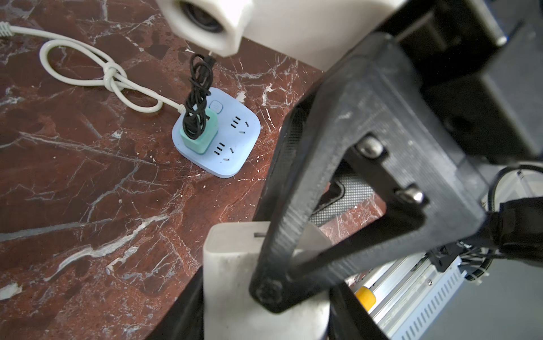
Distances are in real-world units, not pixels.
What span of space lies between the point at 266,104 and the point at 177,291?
276mm

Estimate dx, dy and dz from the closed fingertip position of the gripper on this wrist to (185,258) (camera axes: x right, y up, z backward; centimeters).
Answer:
(-10.8, -5.6, -14.7)

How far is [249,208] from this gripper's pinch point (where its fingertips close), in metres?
0.185

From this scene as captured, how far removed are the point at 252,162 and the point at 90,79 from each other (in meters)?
0.231

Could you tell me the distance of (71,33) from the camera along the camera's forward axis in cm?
24.7

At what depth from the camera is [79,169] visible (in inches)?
8.86

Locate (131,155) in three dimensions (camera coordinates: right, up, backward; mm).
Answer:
(-177, 17, -244)

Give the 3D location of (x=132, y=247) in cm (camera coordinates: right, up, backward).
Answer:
(-16.5, -8.7, -22.8)

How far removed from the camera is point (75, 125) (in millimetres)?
231

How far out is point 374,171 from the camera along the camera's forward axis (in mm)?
65

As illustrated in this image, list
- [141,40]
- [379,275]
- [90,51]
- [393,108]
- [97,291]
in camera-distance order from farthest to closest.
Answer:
[379,275] → [141,40] → [90,51] → [97,291] → [393,108]

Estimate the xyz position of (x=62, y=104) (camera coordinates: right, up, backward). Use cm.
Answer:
(-25.2, 7.4, -23.0)

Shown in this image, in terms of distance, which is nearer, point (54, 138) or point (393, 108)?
point (393, 108)

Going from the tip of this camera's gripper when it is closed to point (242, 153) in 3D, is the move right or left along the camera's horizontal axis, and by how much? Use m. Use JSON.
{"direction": "left", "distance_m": 0.036}

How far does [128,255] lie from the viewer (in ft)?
0.740

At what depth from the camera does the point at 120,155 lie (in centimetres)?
24.0

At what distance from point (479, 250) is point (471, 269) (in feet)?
0.125

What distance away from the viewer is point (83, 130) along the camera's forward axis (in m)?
0.233

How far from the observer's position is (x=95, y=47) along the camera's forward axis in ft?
0.827

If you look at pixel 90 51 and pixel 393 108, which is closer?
pixel 393 108

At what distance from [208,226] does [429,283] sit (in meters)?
0.405

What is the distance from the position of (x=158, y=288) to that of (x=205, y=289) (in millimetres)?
215

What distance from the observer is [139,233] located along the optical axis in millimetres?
232

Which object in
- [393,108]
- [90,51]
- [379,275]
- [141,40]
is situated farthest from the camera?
[379,275]

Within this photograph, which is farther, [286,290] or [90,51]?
[90,51]

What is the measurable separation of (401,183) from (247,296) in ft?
0.212

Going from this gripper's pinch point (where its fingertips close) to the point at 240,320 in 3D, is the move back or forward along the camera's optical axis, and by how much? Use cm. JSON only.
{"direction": "back", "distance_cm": 2.5}
